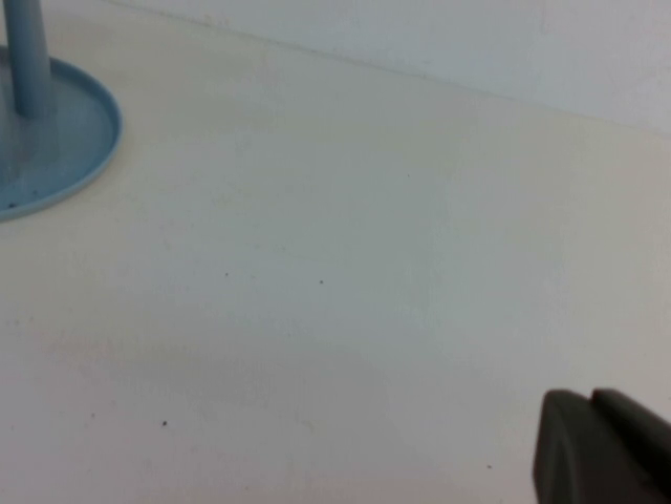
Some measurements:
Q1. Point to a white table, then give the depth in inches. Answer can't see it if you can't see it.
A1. (336, 263), 14 in

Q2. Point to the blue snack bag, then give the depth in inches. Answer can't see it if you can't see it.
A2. can't see it

